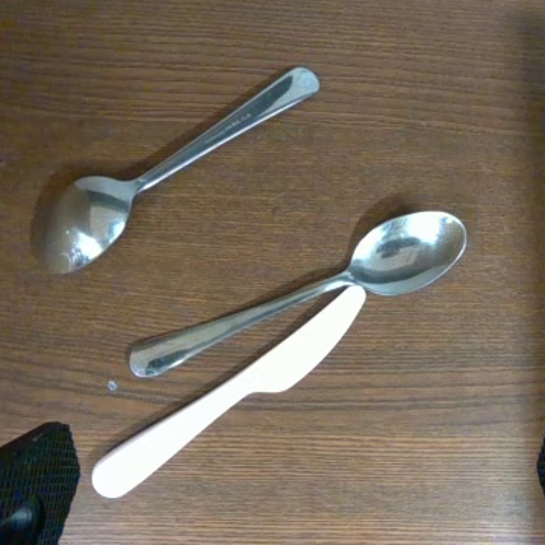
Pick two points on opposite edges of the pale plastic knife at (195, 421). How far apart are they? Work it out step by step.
Physical size ≈ 17.1 cm
Edge pixels: (97, 489), (359, 309)
Apparent size = √((359 - 97)² + (489 - 309)²) = 318 px
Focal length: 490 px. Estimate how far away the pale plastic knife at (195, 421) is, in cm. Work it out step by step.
Depth = focal length · physical size / apparent size = 490 · 17.1 / 318 = 26.3 cm
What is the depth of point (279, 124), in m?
0.288
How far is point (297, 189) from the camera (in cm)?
28.4
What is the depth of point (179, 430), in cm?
26.5
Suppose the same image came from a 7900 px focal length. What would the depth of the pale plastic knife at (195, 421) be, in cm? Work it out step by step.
Depth = focal length · physical size / apparent size = 7900 · 17.1 / 318 = 424.8 cm
